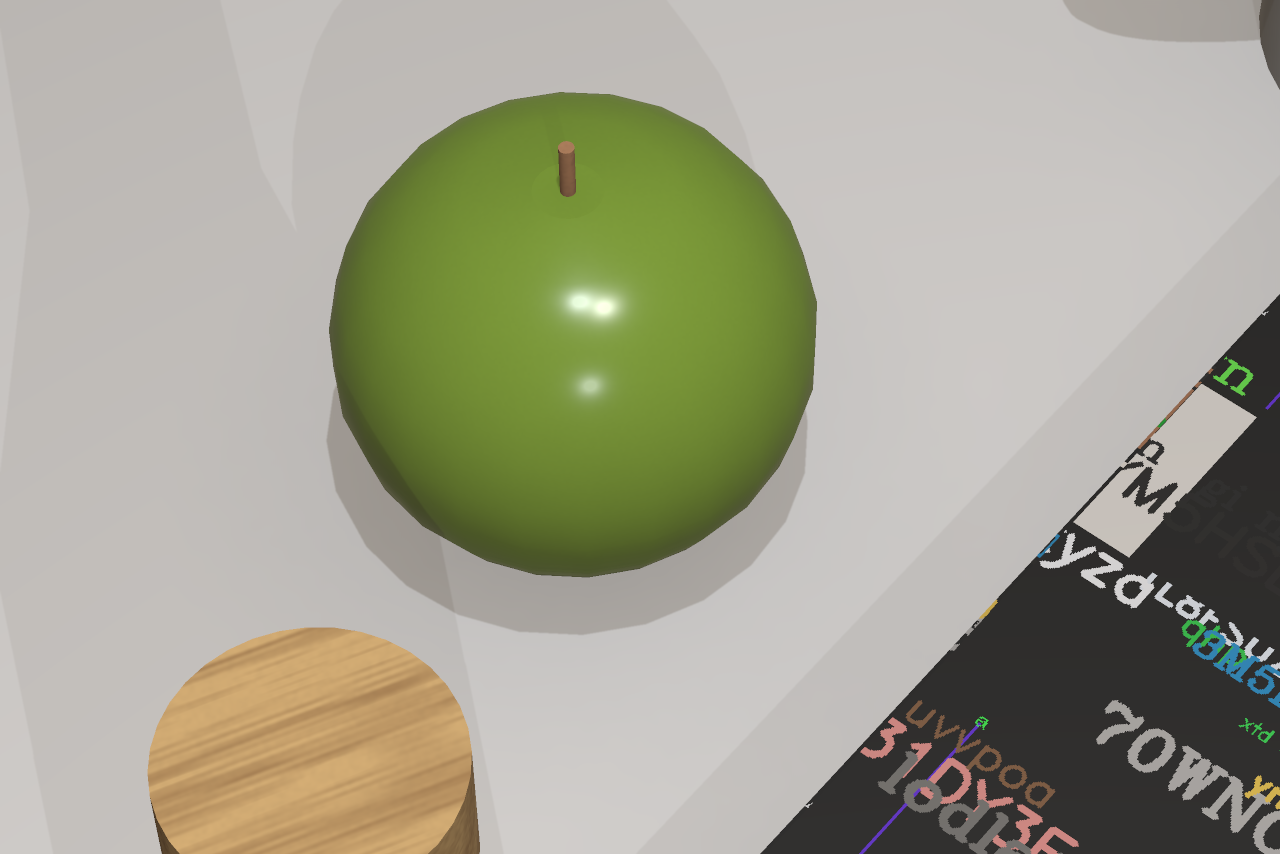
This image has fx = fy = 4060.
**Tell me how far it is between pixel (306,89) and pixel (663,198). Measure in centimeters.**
12.7

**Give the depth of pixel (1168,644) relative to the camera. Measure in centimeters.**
62.8

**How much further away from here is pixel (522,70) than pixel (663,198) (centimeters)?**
10.9

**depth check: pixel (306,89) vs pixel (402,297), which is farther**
pixel (306,89)

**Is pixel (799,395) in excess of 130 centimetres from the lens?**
Nope

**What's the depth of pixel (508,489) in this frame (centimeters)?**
62.3

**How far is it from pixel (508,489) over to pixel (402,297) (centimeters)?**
3.4

